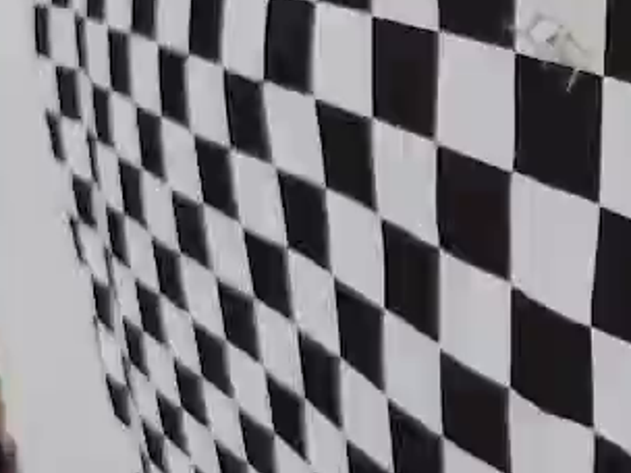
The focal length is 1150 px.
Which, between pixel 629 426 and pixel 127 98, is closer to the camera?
pixel 629 426

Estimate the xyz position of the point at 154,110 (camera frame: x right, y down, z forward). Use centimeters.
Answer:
(-4.6, -3.5, 30.8)

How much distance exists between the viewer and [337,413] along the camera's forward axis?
0.26 m

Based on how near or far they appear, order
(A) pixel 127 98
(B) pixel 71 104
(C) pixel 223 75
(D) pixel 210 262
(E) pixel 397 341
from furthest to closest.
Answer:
(B) pixel 71 104 → (A) pixel 127 98 → (D) pixel 210 262 → (C) pixel 223 75 → (E) pixel 397 341

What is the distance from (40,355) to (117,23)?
0.813ft

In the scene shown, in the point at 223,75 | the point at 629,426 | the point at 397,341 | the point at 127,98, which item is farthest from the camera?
the point at 127,98

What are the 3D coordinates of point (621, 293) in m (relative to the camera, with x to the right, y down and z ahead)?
(0.046, 0.008, 0.166)

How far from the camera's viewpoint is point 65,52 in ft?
1.23

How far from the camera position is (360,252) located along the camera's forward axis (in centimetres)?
23.3

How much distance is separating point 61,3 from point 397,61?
0.20 metres

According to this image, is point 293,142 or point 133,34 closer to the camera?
point 293,142

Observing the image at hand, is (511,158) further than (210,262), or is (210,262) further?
(210,262)

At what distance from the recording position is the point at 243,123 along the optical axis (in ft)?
0.86

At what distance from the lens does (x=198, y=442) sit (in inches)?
14.06

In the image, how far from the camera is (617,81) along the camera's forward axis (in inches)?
6.14

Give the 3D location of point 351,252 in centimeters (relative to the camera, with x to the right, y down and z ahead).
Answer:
(0.8, 0.3, 23.5)

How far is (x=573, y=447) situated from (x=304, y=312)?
92mm

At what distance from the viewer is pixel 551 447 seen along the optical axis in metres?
0.19

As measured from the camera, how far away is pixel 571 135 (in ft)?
0.55

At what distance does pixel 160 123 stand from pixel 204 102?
0.102 ft

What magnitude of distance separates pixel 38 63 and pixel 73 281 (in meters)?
0.09

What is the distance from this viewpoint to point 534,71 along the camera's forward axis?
0.17 metres
